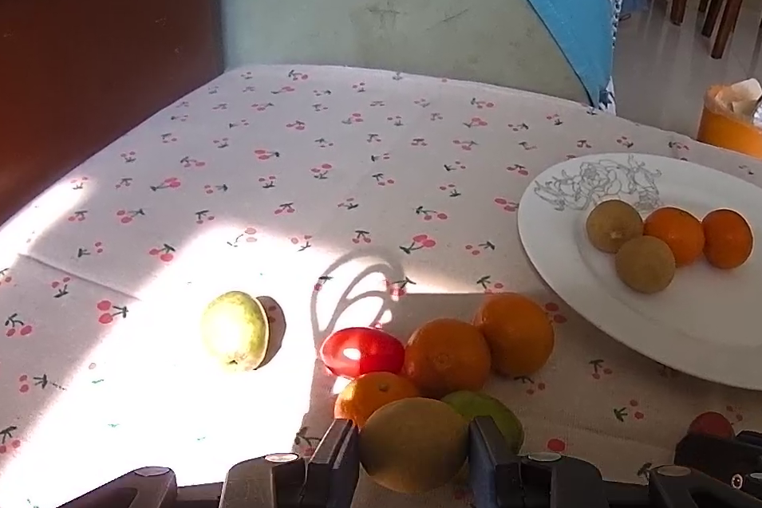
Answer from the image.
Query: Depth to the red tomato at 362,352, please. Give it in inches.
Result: The red tomato at 362,352 sits about 8.6 in away.
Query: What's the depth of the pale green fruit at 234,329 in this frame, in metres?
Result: 0.217 m.
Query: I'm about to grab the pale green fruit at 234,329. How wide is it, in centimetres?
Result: Probably around 2.7 cm.
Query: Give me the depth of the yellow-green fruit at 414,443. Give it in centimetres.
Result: It's about 13.9 cm away.
